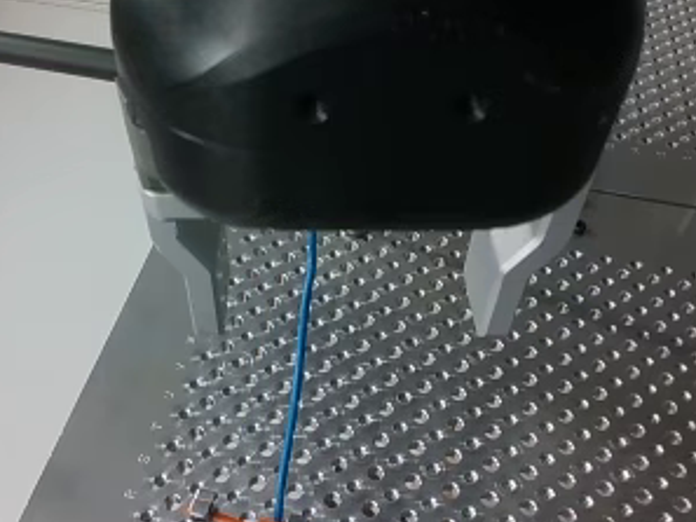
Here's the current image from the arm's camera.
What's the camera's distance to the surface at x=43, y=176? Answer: I'd estimate 1587mm.
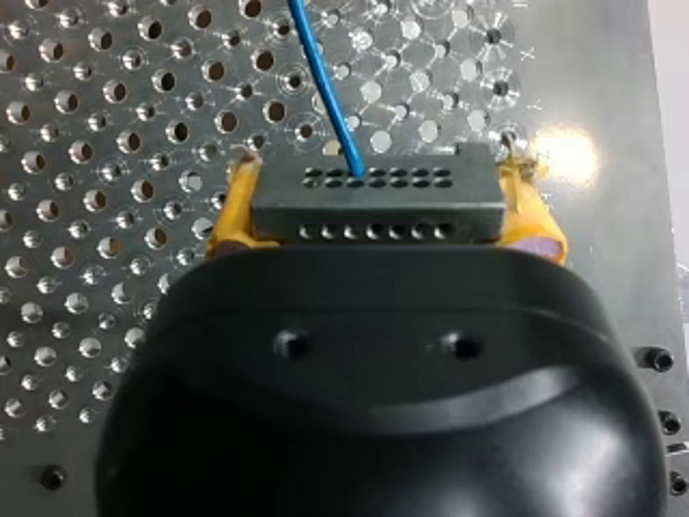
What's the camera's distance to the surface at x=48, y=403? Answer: I'd estimate 284mm.
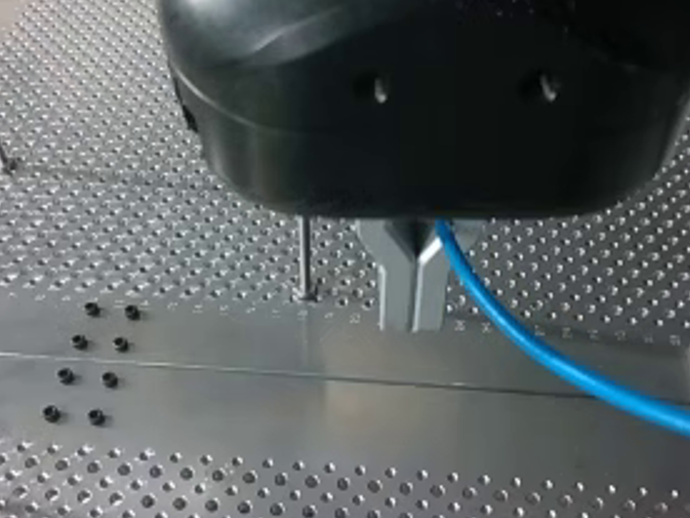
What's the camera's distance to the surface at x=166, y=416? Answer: I'd estimate 514mm.
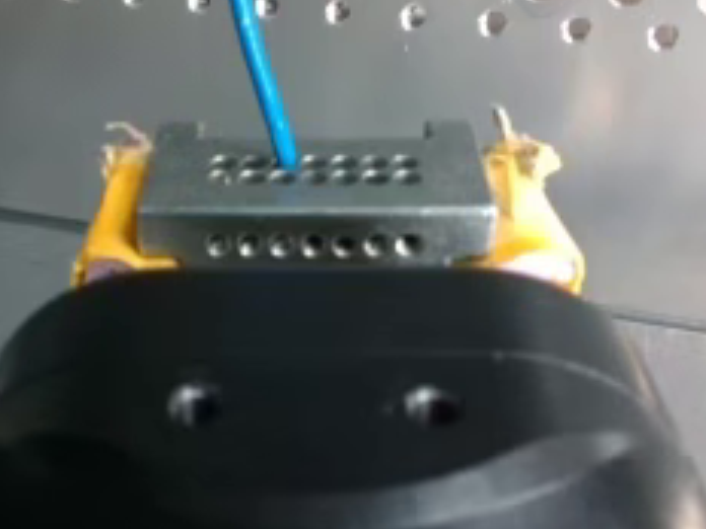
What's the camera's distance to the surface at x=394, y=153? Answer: I'd estimate 131mm.
